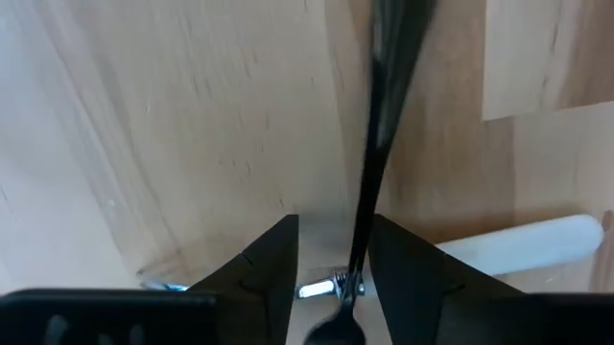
depth of the white-handled utensil located at 537,241
A. 214 mm B. 47 mm C. 101 mm D. 22 mm
C. 101 mm
Between the spot at pixel 115,201 and the spot at pixel 188,28, which is further from where the shot was taken?
A. the spot at pixel 115,201 B. the spot at pixel 188,28
A. the spot at pixel 115,201
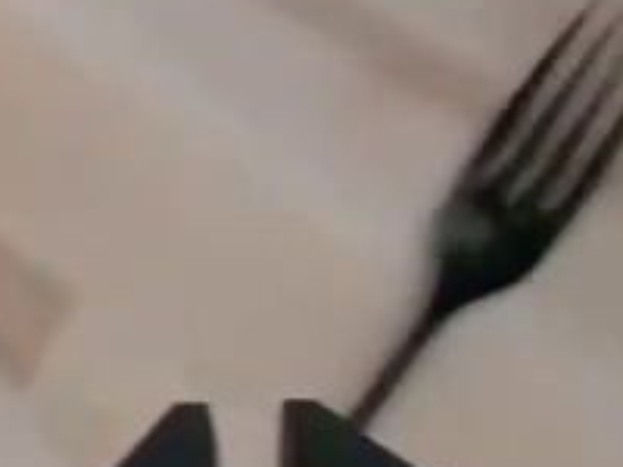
depth of the dark fork located at 509,241
A. 298 mm B. 212 mm
B. 212 mm
